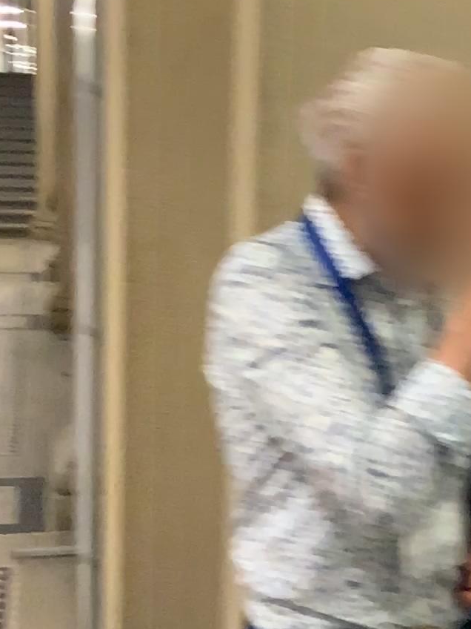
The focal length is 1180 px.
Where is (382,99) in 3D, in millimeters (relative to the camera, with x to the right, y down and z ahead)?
(167, -244, 1330)

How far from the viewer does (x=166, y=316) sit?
1.96 metres

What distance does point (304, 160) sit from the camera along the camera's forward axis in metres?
1.73

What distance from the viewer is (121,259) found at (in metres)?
2.04

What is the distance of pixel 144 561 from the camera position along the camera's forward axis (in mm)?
2054

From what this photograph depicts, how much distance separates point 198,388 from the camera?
1.94m

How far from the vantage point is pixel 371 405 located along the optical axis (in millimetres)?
1331

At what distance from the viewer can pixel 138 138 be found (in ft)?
6.40

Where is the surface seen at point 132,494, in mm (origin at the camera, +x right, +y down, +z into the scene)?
(-177, 310, 2057)

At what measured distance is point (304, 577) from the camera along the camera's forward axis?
1.35m

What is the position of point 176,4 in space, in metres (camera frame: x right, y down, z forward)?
(-0.09, -0.49, 1.86)

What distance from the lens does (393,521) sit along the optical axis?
4.27 feet
